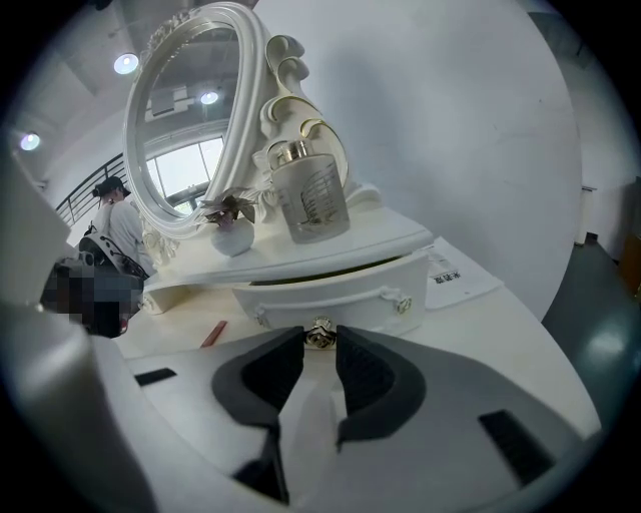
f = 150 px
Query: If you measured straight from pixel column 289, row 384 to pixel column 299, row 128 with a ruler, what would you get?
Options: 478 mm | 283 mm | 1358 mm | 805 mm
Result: 283 mm
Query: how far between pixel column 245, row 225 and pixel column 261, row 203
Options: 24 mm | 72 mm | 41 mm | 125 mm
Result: 72 mm
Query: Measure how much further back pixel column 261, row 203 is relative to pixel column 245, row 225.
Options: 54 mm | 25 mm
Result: 54 mm
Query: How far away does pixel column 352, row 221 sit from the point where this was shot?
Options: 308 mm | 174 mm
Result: 174 mm
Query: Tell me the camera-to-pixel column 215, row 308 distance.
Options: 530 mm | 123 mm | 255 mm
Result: 255 mm
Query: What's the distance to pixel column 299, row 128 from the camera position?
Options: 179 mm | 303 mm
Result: 179 mm
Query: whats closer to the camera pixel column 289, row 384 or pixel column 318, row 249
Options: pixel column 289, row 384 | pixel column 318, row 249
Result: pixel column 289, row 384
